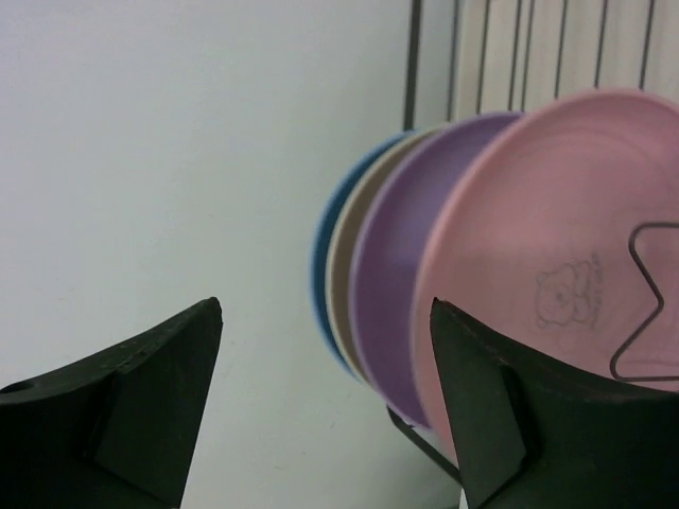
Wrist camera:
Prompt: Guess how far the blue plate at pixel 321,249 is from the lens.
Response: Around 26.0 centimeters.

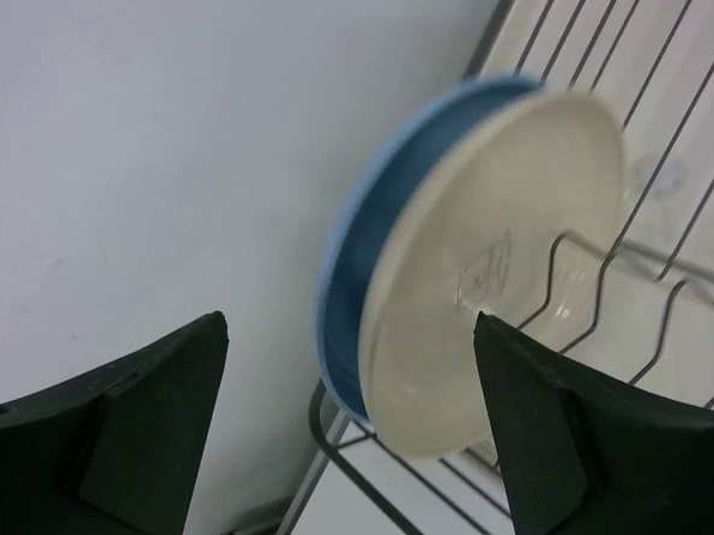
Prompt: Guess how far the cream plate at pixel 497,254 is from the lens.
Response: Around 24.4 centimeters.

